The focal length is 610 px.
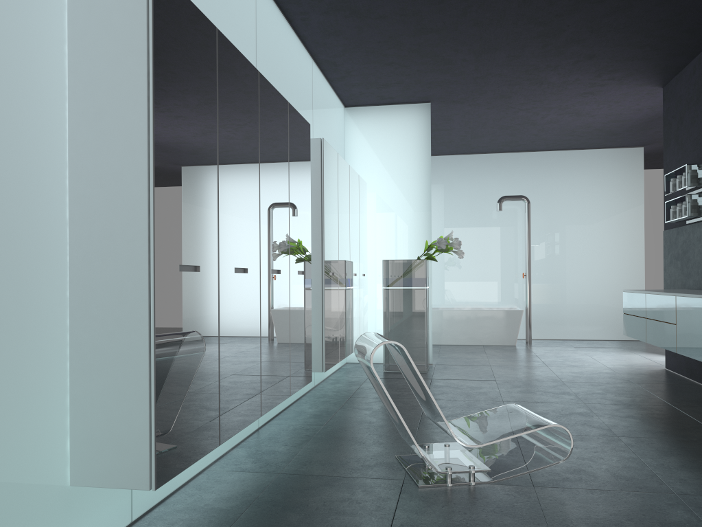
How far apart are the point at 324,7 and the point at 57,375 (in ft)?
14.5

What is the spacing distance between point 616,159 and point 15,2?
11.7 metres

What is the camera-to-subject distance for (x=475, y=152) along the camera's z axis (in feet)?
40.5

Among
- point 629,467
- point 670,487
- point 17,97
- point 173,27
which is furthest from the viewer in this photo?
point 629,467

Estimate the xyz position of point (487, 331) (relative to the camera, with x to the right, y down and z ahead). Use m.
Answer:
(2.52, 1.25, 11.19)

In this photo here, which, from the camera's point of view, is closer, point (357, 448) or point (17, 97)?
point (17, 97)

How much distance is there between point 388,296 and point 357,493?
15.4 feet

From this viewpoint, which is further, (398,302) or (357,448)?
(398,302)

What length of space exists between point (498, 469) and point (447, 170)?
941 cm

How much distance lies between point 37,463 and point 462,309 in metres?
9.73

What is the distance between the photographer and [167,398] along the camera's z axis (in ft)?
8.62

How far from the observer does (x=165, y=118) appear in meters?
2.66

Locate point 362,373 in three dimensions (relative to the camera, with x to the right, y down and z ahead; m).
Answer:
(0.15, 1.44, 7.96)

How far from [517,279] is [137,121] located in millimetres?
10629

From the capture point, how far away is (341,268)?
657 centimetres

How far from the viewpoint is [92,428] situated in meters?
2.57

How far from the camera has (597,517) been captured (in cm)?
310

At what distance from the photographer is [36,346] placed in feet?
7.87

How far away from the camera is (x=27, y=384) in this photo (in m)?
2.34

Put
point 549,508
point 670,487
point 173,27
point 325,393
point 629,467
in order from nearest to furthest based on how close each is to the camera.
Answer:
point 173,27 < point 549,508 < point 670,487 < point 629,467 < point 325,393

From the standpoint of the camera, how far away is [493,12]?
5.91 metres

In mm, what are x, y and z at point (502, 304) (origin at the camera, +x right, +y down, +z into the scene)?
(3071, 835, 12306)
